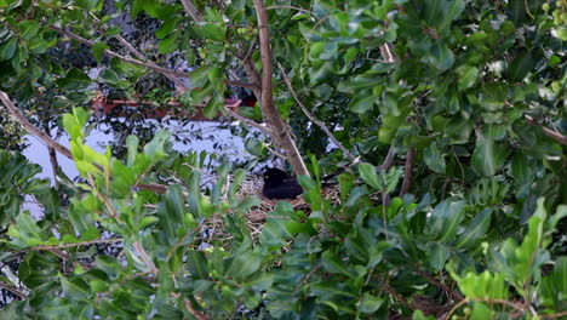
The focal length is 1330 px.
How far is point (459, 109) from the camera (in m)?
3.39
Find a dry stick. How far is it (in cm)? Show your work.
Pixel: (132, 60)
Endpoints: (50, 26), (251, 86)
Size in pixels = √((251 - 50)² + (86 - 26)²) = 210 px
True size ≈ 67.3 cm
Distance from the camera = focal length × true size / size in pixels = 1330 × 67.3 / 210 = 426.2 cm
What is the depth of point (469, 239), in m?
3.37
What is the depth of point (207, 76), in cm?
385.5
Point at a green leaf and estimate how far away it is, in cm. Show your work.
Pixel: (488, 154)
Endpoints: (487, 176), (488, 127)
Size in pixels = √((488 - 487)² + (176 - 127)²) = 49 px
True size ≈ 12.5 cm
Distance from the camera = focal length × true size / size in pixels = 1330 × 12.5 / 49 = 339.3 cm
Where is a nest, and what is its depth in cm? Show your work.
Pixel: (259, 210)
Endpoints: (205, 228), (337, 186)
Size in pixels = √((337 - 205)² + (228 - 186)²) = 139 px
True size ≈ 48.9 cm
Distance from the camera = focal length × true size / size in pixels = 1330 × 48.9 / 139 = 467.9 cm
